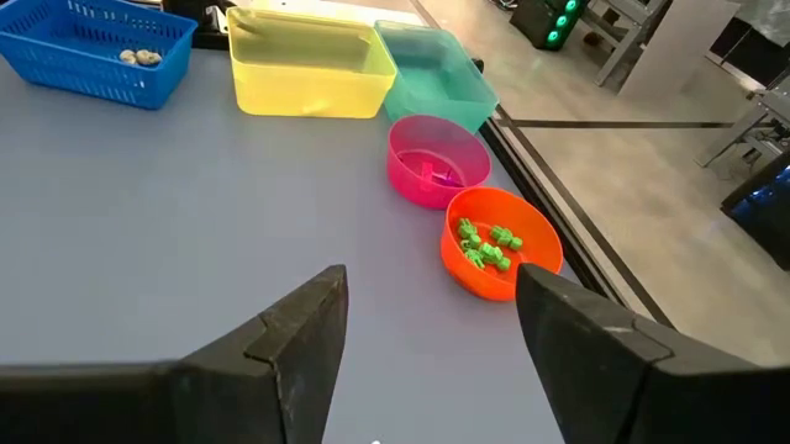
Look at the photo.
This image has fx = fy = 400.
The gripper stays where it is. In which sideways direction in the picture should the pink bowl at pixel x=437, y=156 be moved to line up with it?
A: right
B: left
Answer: B: left
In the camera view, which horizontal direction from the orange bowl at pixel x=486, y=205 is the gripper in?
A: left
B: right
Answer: A: left
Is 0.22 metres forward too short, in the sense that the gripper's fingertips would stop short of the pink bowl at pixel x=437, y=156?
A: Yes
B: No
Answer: A: Yes
